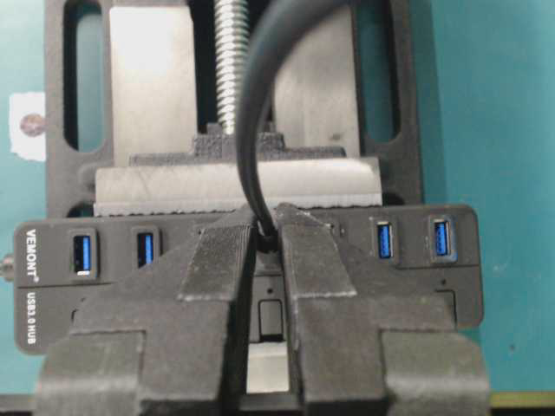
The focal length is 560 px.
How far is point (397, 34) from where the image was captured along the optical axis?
25.4cm

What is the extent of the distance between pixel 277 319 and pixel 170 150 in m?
0.079

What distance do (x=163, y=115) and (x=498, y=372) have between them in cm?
18.6

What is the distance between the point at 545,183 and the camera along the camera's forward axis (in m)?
0.264

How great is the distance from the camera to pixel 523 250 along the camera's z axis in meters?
0.261

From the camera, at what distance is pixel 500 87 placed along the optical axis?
10.46 inches

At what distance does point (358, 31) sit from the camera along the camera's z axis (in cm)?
26.4

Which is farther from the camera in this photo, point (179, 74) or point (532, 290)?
point (532, 290)

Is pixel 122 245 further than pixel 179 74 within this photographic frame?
No

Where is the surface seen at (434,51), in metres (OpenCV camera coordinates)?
(0.075, -0.077, 0.265)

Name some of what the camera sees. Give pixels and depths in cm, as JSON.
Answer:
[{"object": "fixed hub", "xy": [270, 284], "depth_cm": 19.4}]

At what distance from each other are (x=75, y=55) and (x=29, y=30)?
0.89 inches

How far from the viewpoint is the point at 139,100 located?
0.725ft

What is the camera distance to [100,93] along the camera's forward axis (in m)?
0.252

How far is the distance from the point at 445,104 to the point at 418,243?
0.305ft

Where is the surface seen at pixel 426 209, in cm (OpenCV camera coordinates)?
(5.4, -0.2, 20.2)

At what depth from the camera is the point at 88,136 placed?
0.250 m

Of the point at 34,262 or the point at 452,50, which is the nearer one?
the point at 34,262
